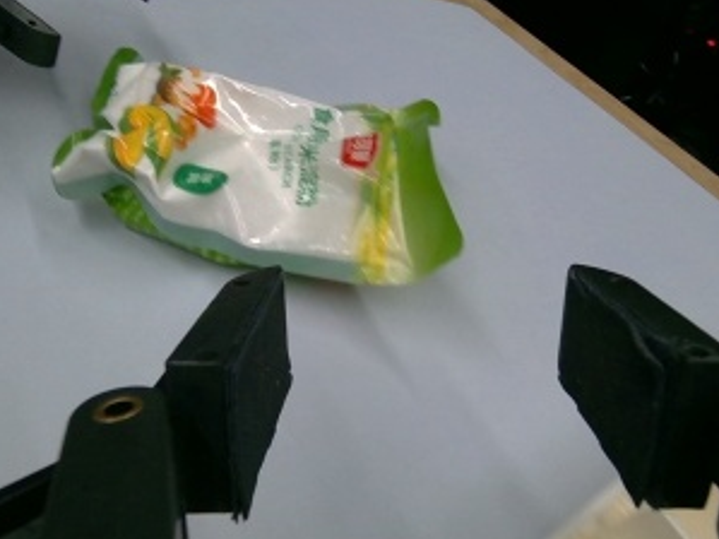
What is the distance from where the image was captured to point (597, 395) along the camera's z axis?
85mm

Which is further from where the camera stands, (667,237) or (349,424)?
(667,237)

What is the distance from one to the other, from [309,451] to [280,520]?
0.028 metres

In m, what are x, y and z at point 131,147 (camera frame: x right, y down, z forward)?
(-0.107, -0.057, 0.250)

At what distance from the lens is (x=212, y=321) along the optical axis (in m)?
0.078

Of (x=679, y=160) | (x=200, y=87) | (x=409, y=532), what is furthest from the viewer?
(x=679, y=160)

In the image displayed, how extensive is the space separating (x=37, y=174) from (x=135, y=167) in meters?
0.077

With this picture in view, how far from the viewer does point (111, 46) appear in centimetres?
37.3

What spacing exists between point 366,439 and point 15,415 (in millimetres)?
136

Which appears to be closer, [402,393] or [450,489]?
[450,489]

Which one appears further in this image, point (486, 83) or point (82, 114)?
point (486, 83)

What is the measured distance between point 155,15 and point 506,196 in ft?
1.001

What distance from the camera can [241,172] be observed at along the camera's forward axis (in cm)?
26.4

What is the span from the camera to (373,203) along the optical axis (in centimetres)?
25.3

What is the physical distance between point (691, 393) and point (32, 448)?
21.5cm

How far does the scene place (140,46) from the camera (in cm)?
38.1

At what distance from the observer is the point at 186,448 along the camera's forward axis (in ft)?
0.229

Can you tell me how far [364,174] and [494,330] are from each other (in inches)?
4.14

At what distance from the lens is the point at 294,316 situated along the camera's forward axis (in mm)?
255

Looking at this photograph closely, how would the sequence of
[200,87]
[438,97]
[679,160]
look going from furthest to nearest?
[679,160] → [438,97] → [200,87]

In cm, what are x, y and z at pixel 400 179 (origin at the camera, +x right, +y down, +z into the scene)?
(2.0, -4.4, 25.5)

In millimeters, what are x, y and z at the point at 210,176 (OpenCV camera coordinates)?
(-72, -45, 258)

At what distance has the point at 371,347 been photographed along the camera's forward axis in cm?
25.1
